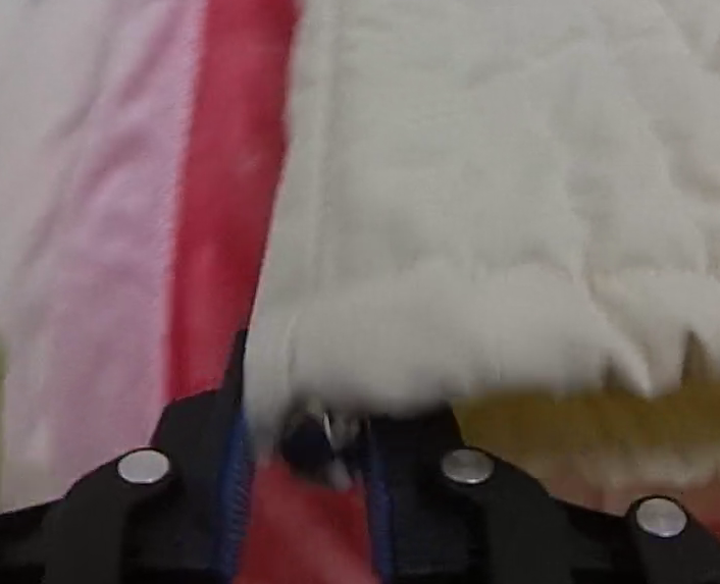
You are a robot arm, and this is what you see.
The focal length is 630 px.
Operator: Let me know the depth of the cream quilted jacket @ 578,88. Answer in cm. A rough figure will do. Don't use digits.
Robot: Fourteen centimetres.
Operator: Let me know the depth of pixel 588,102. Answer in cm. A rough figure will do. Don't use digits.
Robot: Thirteen centimetres.
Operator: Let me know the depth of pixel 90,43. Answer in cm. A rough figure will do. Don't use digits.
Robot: Twenty-four centimetres.
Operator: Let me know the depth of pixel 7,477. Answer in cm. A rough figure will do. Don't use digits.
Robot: Twenty centimetres.
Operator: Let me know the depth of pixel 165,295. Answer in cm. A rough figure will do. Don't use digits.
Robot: Twenty-one centimetres.
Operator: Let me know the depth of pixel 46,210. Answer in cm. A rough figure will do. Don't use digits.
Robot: Twenty-two centimetres.
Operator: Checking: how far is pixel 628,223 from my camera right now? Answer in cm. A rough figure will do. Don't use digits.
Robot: Twelve centimetres.
